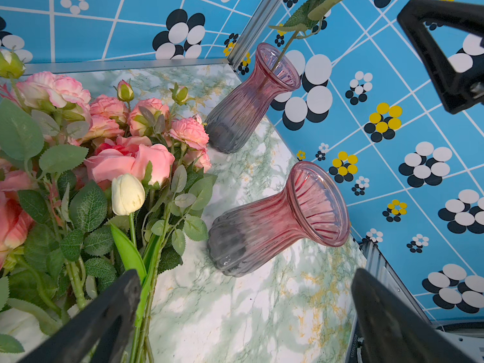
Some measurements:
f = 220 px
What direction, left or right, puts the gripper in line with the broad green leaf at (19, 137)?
left
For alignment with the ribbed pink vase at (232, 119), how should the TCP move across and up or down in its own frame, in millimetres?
left by 18 millimetres; down by 48 millimetres
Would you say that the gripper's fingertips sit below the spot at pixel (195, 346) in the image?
no
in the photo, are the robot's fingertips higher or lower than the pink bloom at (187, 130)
lower
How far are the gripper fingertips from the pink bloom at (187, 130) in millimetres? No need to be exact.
280 millimetres
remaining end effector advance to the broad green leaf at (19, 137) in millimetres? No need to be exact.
135 millimetres
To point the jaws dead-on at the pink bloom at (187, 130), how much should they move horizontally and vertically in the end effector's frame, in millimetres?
left by 86 millimetres; down by 32 millimetres
